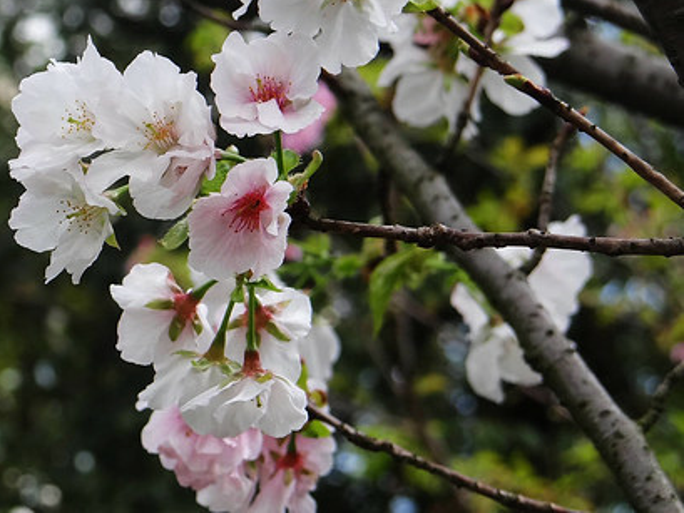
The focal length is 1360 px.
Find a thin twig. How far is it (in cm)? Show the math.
Position in the image: (549, 191)
Opposite edges: (529, 274), (564, 124)
Size in the image = sqrt((564 - 529)**2 + (274 - 124)**2) = 154 px
Physical size ~ 5.6 cm
Distance = focal length * physical size / size in the image = 1360 * 5.6 / 154 = 49.5 cm
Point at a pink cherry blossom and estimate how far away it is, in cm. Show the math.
Position in the image: (241, 223)
Opposite edges: (209, 276), (275, 164)
Size in the image = sqrt((275 - 209)**2 + (276 - 164)**2) = 130 px
Physical size ~ 3.6 cm
Distance = focal length * physical size / size in the image = 1360 * 3.6 / 130 = 37.7 cm
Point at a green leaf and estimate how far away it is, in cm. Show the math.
Position in the image: (387, 284)
Opposite edges: (373, 333), (402, 251)
Size in the image = sqrt((402 - 373)**2 + (333 - 251)**2) = 87 px
Physical size ~ 3.3 cm
Distance = focal length * physical size / size in the image = 1360 * 3.3 / 87 = 51.6 cm
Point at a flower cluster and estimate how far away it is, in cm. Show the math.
Position in the image: (104, 151)
Opposite edges: (17, 241), (191, 72)
Size in the image = sqrt((191 - 17)**2 + (241 - 72)**2) = 243 px
Physical size ~ 6.8 cm
Distance = focal length * physical size / size in the image = 1360 * 6.8 / 243 = 38.1 cm
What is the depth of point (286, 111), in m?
0.387
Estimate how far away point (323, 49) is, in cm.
39.2
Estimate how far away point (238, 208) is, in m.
0.374
